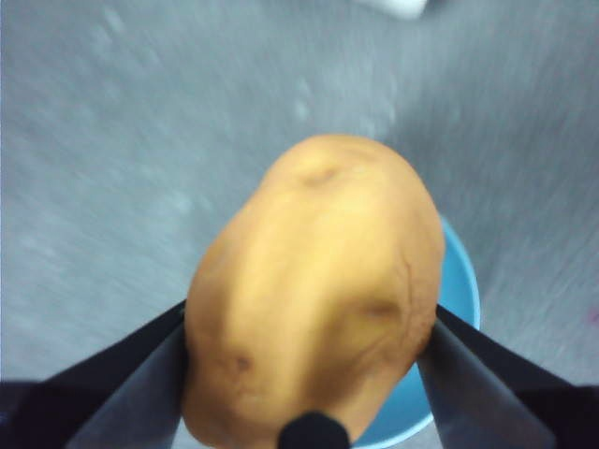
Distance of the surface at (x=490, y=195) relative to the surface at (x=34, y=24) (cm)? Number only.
29.4
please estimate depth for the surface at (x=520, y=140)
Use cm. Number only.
24.5
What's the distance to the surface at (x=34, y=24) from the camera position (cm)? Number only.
25.9
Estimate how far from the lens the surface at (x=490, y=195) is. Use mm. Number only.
243
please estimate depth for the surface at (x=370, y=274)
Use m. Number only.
0.085
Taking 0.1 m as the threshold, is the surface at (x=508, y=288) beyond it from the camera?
yes
